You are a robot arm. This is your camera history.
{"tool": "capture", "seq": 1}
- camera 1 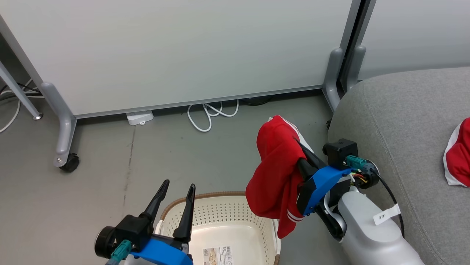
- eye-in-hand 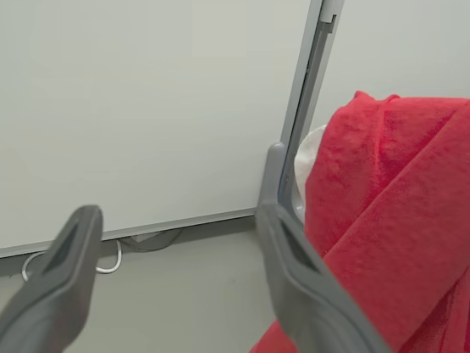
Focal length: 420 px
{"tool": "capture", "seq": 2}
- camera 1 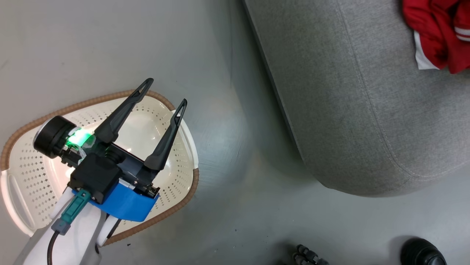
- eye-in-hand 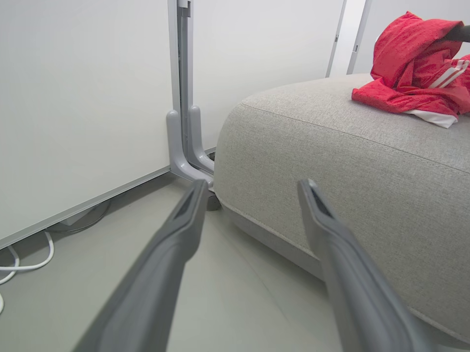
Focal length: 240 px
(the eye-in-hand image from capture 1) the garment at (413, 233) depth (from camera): 210mm
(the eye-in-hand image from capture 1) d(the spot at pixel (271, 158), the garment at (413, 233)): 701mm
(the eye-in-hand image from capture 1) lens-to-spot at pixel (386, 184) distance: 226mm
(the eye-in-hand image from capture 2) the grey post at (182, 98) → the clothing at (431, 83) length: 573mm
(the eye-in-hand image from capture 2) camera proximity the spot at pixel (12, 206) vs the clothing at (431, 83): The clothing at (431, 83)
